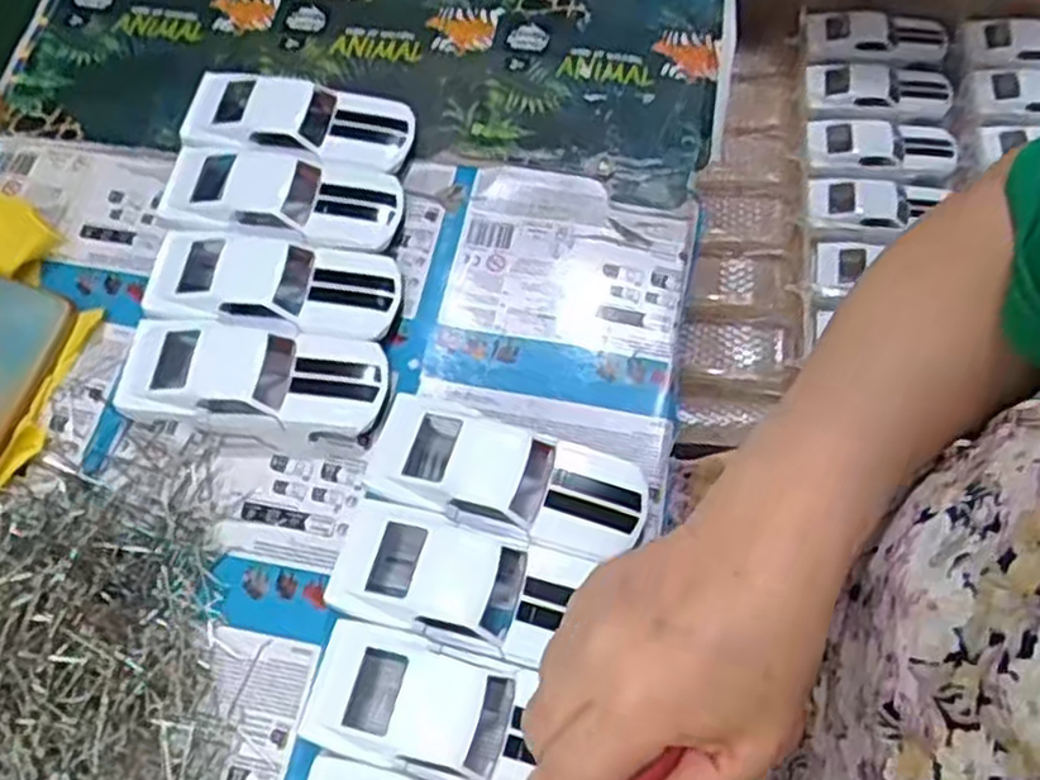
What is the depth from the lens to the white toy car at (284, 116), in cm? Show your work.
Opposite edges: (190, 104), (415, 135)
Actual size across the view ≈ 13.4 cm
Size in pixels = √((415 − 190)² + (135 − 104)²) = 227 px
Focal length ≈ 880 px
Depth = focal length × actual size / size in pixels = 880 × 13.4 / 227 = 51.9 cm
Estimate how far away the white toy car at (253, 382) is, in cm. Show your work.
Opposite edges: (125, 365), (388, 402)
Actual size across the view ≈ 13.5 cm
Size in pixels = √((388 − 125)² + (402 − 365)²) = 266 px
Depth = focal length × actual size / size in pixels = 880 × 13.5 / 266 = 44.7 cm
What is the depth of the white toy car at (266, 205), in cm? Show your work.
Opposite edges: (168, 179), (404, 213)
Actual size across the view ≈ 13.3 cm
Size in pixels = √((404 − 168)² + (213 − 179)²) = 238 px
Depth = focal length × actual size / size in pixels = 880 × 13.3 / 238 = 49.2 cm
